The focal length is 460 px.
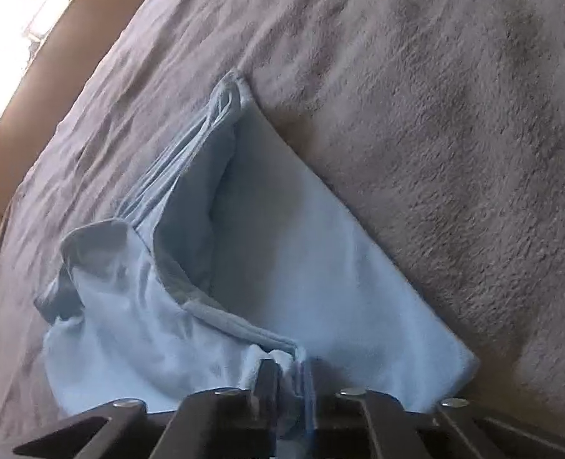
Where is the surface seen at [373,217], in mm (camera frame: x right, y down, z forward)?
(39, -5, 197)

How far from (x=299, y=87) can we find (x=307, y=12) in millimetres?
81

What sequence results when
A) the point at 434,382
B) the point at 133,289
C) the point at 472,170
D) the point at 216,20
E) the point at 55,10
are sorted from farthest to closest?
1. the point at 55,10
2. the point at 216,20
3. the point at 133,289
4. the point at 472,170
5. the point at 434,382

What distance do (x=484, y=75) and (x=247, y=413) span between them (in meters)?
0.167

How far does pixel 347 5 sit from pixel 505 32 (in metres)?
0.128

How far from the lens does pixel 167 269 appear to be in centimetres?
24.3

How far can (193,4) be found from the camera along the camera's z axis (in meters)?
0.554

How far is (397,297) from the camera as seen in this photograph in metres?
0.171

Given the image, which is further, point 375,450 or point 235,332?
point 235,332

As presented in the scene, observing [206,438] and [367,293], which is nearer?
[206,438]

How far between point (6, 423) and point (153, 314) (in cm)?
39.3

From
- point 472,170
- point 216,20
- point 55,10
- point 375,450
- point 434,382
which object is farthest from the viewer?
point 55,10

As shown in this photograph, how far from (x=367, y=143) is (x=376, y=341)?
96 millimetres

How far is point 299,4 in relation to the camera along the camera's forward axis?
12.97 inches

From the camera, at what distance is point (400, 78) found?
21.7 cm

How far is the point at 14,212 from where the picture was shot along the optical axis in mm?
1002

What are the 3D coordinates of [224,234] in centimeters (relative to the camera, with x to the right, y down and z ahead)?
(-3.4, 0.3, 27.1)

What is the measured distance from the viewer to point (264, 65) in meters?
0.324

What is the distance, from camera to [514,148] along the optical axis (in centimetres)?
15.9

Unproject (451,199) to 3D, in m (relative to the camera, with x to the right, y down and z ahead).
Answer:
(0.066, -0.012, 0.173)

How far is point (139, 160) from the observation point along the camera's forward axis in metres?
0.425

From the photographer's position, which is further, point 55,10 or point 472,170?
point 55,10

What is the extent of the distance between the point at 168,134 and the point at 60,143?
555 millimetres
